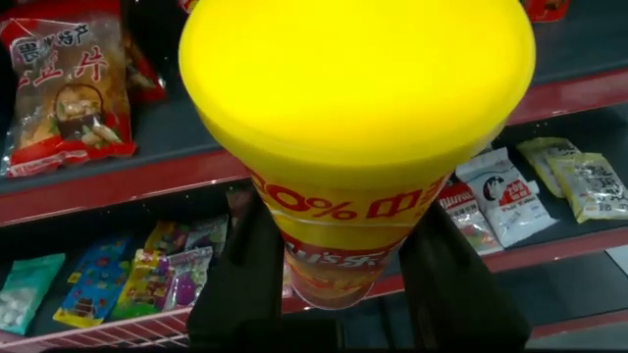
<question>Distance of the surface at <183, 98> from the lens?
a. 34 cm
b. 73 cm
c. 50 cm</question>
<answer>c.</answer>
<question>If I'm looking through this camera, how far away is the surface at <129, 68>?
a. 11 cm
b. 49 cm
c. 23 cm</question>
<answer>b.</answer>
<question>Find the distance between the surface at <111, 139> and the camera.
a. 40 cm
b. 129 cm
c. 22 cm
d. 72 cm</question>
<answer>a.</answer>
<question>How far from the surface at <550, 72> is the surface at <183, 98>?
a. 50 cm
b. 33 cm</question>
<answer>a.</answer>
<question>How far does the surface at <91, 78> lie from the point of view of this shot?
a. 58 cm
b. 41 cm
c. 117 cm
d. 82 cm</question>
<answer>b.</answer>
